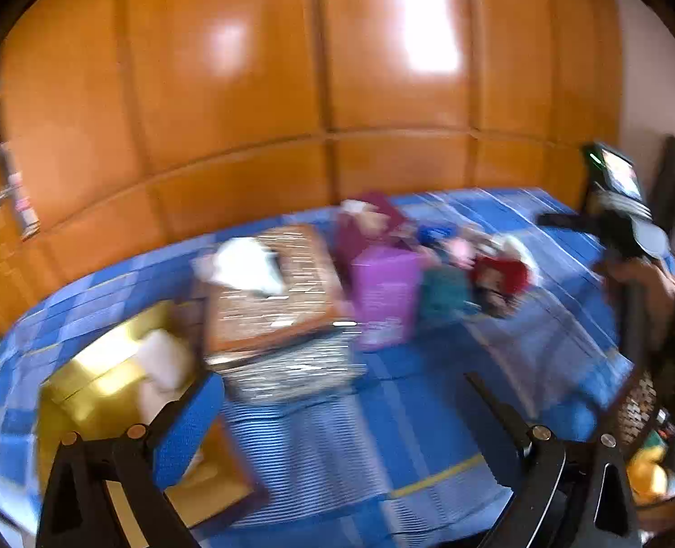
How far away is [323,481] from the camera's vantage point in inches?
7.43

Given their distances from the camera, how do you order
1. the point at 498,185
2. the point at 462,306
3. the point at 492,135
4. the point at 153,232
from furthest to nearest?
the point at 498,185 → the point at 492,135 → the point at 153,232 → the point at 462,306

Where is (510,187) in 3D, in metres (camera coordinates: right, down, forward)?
(0.549, -0.285, 0.729)

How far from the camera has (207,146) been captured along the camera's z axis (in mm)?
466

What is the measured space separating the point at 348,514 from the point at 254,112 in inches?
24.15

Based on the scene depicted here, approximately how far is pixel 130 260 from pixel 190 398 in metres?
0.607

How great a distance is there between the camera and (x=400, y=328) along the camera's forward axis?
0.288m

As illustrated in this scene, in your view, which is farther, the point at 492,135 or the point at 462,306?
the point at 492,135

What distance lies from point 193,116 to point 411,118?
0.462m

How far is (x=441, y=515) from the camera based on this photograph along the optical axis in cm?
15.2

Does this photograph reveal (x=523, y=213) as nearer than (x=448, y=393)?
No

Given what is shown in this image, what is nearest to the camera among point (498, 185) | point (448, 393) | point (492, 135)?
point (448, 393)

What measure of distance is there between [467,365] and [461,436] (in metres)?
0.085

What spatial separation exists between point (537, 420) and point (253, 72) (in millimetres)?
678

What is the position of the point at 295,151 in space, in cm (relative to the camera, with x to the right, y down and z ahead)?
(-8.5, -25.3, 52.9)

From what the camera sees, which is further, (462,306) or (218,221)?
(218,221)

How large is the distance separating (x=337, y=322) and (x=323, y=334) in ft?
0.045

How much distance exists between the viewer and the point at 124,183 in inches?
17.24

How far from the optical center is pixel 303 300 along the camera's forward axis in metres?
0.220

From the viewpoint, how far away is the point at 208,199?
0.530 metres

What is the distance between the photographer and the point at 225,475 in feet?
0.637

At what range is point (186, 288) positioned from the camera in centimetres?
41.2

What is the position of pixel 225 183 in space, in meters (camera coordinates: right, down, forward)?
(-0.232, -0.190, 0.523)
